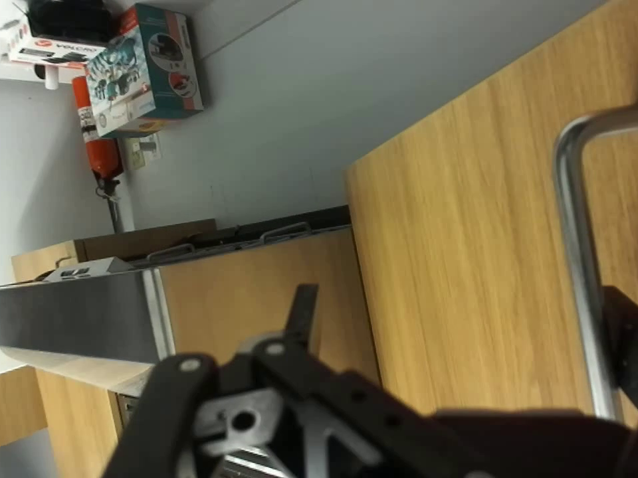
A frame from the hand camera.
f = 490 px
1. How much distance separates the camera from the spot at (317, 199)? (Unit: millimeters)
1078
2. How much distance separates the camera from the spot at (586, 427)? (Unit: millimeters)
89
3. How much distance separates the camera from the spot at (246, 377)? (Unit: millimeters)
114
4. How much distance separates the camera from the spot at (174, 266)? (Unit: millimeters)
397
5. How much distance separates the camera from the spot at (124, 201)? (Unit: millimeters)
1623
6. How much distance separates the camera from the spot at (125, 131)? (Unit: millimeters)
1297
